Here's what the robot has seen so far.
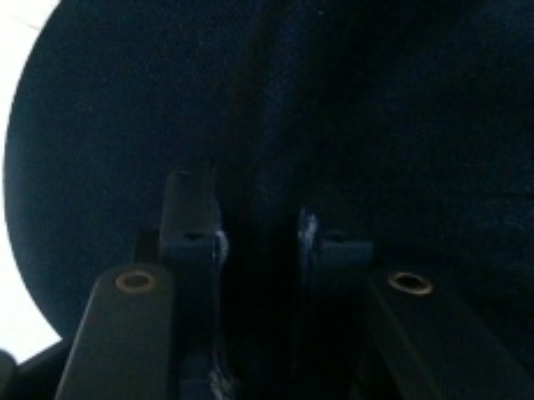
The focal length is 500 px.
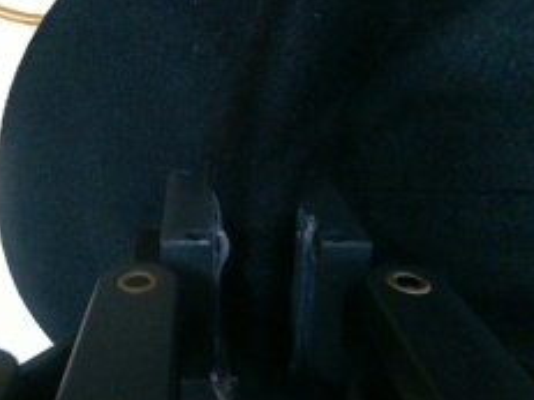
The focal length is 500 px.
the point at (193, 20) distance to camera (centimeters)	13.2
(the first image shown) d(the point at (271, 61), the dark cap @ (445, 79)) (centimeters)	5.8
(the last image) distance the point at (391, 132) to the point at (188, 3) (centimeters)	6.3
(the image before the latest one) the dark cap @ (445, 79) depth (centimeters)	14.2
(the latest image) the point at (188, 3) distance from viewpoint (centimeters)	13.1
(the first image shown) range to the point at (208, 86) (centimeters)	14.4
